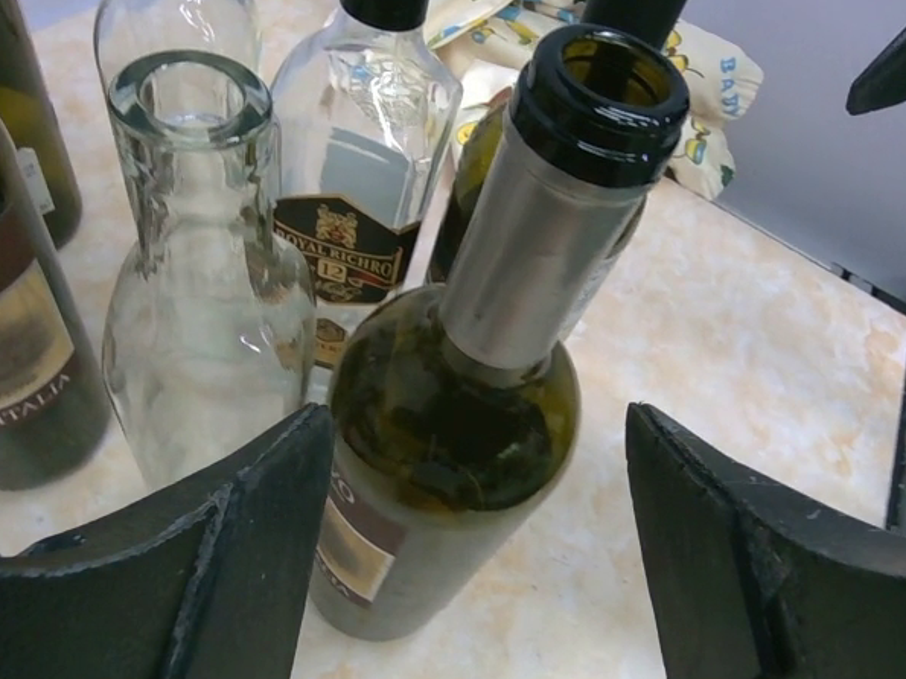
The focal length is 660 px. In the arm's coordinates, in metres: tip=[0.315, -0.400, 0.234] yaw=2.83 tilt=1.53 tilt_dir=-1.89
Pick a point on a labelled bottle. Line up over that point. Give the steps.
Labelled bottle: at (364, 86)
Where the gripper would land: (463, 455)
Offset right in the picture: about -0.039 m
Offset up in the picture: about 0.129 m
Picture right, in the arm's axes = (cos(yaw), sin(yaw)) = (cos(2.83), sin(2.83)) = (-0.952, 0.307)
Picture up, in the arm's axes = (-sin(yaw), cos(yaw)) = (-0.307, -0.952)
Move = offset right * picture right + offset up * picture up = -0.039 * (-0.952, 0.307) + 0.129 * (-0.307, -0.952) = (-0.002, -0.135) m
New position = tip + move = (0.315, -0.400) + (-0.002, -0.135) = (0.313, -0.535) m
Length of the move = sqrt((-0.002)^2 + (-0.135)^2) = 0.135 m
Lined up to begin with (within 0.02 m)? 0.135 >= 0.02, so no
